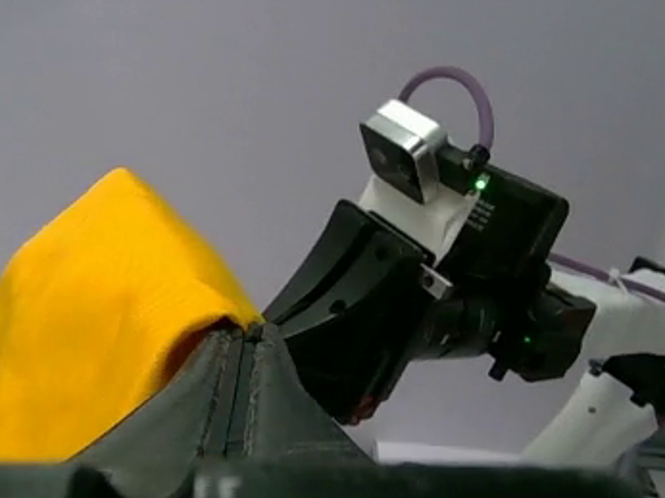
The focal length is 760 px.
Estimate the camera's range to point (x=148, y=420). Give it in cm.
About 9.2 centimeters from the camera.
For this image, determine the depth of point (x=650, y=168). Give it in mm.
Close to 819 millimeters.
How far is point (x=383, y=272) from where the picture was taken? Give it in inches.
I'd say 14.5 inches.
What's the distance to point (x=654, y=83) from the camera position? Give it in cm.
Roughly 77.7 centimeters from the viewpoint.
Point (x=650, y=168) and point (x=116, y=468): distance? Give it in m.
About 0.830 meters apart.
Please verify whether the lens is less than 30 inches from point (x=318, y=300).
yes
